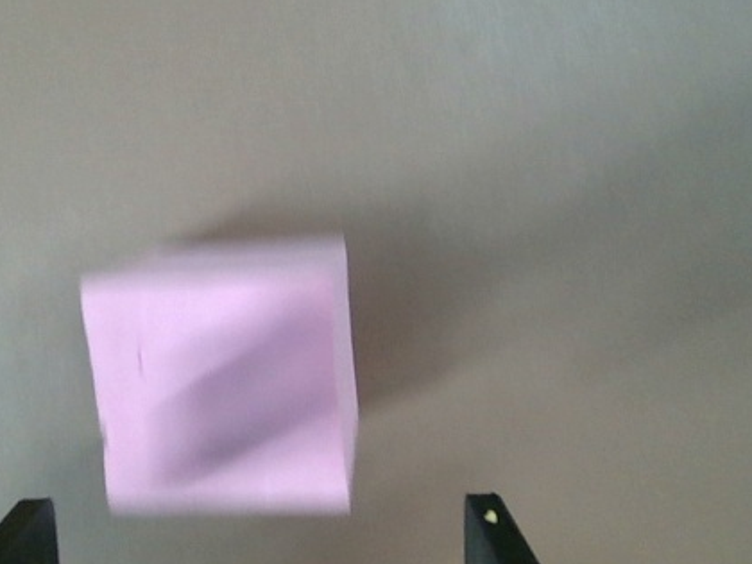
Which way and how far, horizontally and vertically, to line the fingers up with the tilted pink block at column 224, row 378? A rough figure will do. Just 0.01 m to the left and 0.03 m up.
